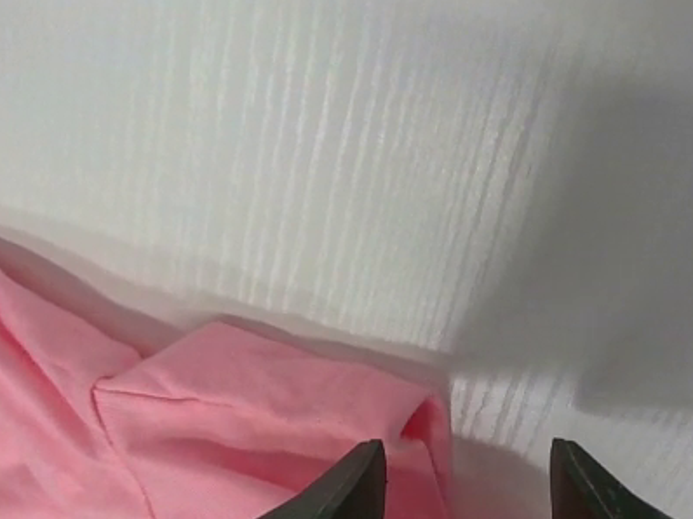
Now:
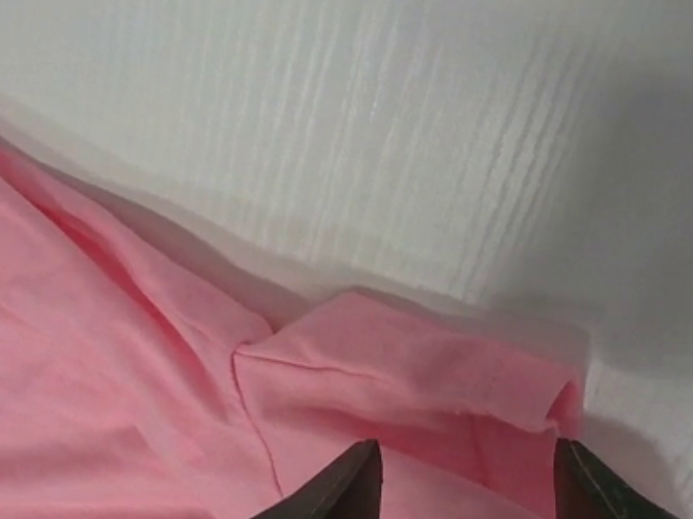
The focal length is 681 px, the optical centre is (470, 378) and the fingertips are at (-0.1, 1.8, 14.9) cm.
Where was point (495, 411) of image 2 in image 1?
[355, 437]
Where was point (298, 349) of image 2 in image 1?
[156, 381]
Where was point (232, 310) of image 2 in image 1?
[100, 344]
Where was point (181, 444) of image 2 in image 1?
[62, 481]
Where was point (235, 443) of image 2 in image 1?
[109, 478]
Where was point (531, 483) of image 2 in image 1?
[398, 510]
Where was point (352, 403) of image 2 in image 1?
[218, 432]
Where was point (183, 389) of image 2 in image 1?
[51, 425]
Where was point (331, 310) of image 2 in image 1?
[194, 341]
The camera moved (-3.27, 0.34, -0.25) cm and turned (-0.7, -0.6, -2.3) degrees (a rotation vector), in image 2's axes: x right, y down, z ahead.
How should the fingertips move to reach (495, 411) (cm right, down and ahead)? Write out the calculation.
In image 1: (355, 437)
Lens distortion: small
Without the rotation = (355, 437) rotated by (0.7, 0.6, 2.3) degrees = (360, 424)
Shift in x = 360 - 495 = -135 px
Pixels from centre = 360 - 470 = -110 px
Depth = (focal length * move right - pixels from centre * move ahead) / shift = (681 * (-3.27) - (-110) * (-0.25)) / (-135) = (-2226.87 - 27.5) / (-135) = -2254.37 / (-135) = 16.7 cm
Right of the camera = (x - centre x) * depth / focal length = (495 - 470) * 16.7 / 681 = 0.6 cm
Down from the camera = (y - centre y) * depth / focal length = (411 - 378) * 16.7 / 681 = 0.8 cm
Offset = (right, down, depth) - fingertips = (0.6, 0.8, 16.7) - (-0.1, 1.8, 14.9) = (0.7, -1.0, 1.8) cm
If I closed now, would that point be between the fingertips? no
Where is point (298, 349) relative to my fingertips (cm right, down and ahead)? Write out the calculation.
In image 1: (156, 381)
Lens distortion: small
Without the rotation = (156, 381) rotated by (0.7, 0.6, 2.3) degrees = (165, 360)
Shift in x = 165 - 298 = -133 px
Pixels from centre = 165 - 470 = -305 px
Depth = (focal length * move right - pixels from centre * move ahead) / shift = (681 * (-3.27) - (-305) * (-0.25)) / (-133) = (-2226.87 - 76.25) / (-133) = -2303.12 / (-133) = 17.3 cm
Right of the camera = (x - centre x) * depth / focal length = (298 - 470) * 17.3 / 681 = -4.4 cm
Down from the camera = (y - centre y) * depth / focal length = (349 - 378) * 17.3 / 681 = -0.7 cm
Offset = (right, down, depth) - fingertips = (-4.4, -0.7, 17.3) - (-0.1, 1.8, 14.9) = (-4.3, -2.5, 2.4) cm
If I closed now, would that point be between the fingertips? no
